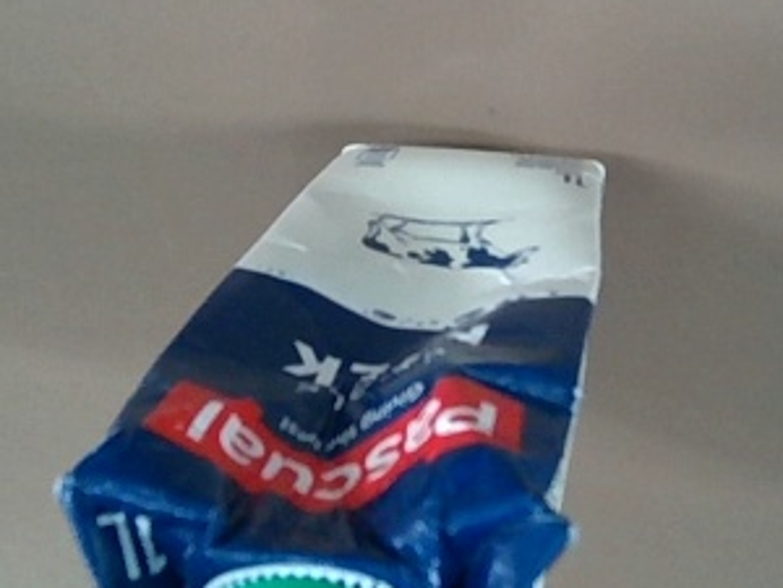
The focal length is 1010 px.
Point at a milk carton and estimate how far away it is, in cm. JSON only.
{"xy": [366, 437], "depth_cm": 12.9}
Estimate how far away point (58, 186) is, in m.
0.346
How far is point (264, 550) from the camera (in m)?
0.110
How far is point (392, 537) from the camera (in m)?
0.113
